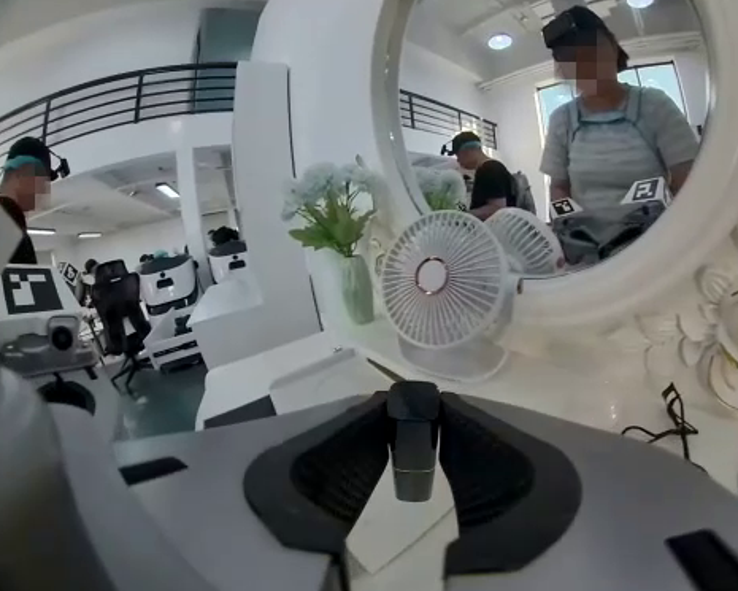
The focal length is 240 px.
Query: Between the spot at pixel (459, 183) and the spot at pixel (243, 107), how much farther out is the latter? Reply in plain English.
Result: Depth difference is 44.2 centimeters.
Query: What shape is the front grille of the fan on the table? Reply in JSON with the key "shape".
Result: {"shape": "round"}
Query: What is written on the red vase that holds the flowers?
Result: The vase holding the flowers is pale green, not red, and no writing can be seen on it.
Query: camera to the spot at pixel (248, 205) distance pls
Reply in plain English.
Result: The depth is 102.8 centimeters.
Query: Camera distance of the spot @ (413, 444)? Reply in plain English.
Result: It's about 9.9 centimeters away.
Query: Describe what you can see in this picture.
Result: Your gripper is over a white dressing table with a small fan, a vase of pale flowers and a mirror reflecting two people, while another view of a person in a cap, an office chair and white machines appear in the room to the left.
